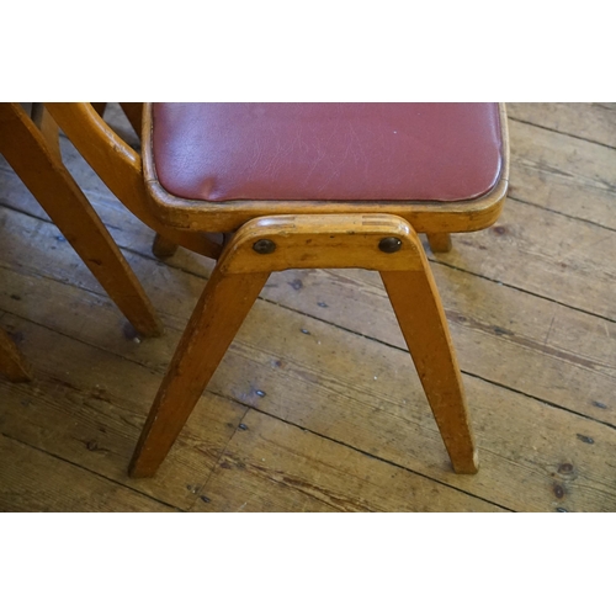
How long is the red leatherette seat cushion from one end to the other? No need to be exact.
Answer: 1 ft.
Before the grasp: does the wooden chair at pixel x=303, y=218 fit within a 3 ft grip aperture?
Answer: Yes.
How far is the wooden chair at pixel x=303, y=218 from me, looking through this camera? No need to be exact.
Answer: 4 ft.
